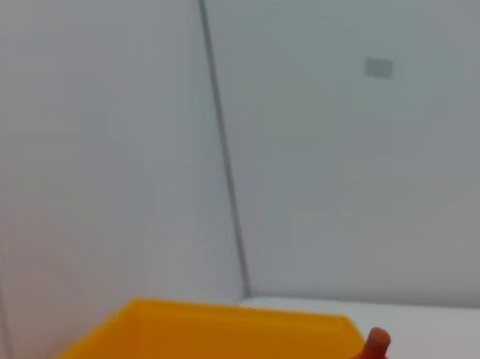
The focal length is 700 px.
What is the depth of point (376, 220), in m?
0.803
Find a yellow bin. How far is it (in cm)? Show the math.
Location: (152, 329)
Edge pixels: (95, 329), (356, 329)
Size in pixels = 356 - 95 = 261 px
Actual size ≈ 19.3 cm
Depth = focal length × actual size / size in pixels = 700 × 19.3 / 261 = 51.8 cm
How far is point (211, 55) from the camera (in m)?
0.864
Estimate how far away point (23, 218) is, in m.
0.548
